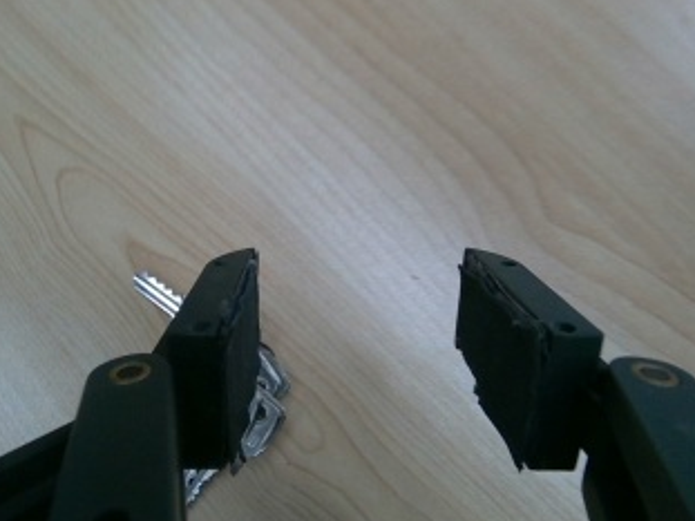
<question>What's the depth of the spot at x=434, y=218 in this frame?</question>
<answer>18.7 cm</answer>
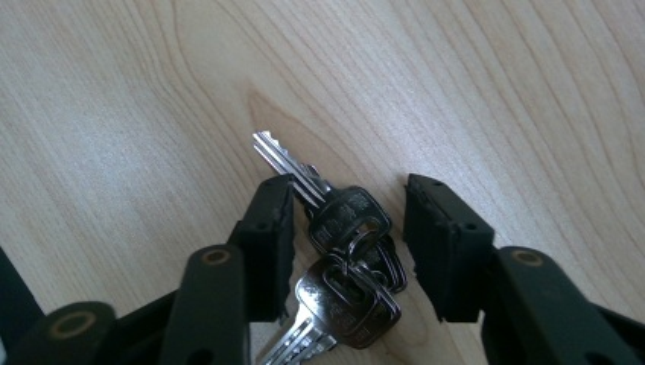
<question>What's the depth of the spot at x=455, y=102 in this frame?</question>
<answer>10.9 cm</answer>
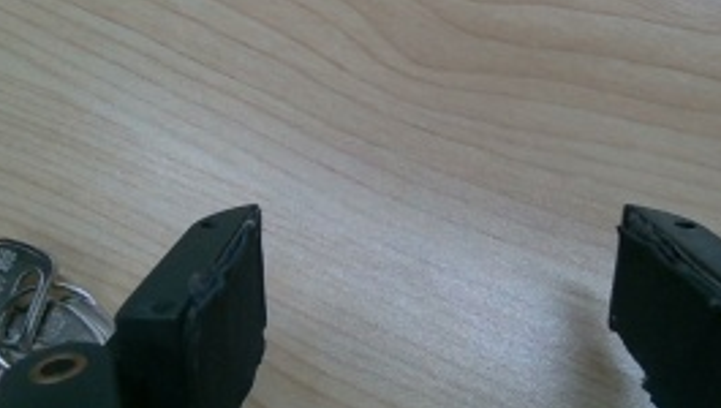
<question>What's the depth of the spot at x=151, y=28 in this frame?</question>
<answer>16.1 cm</answer>
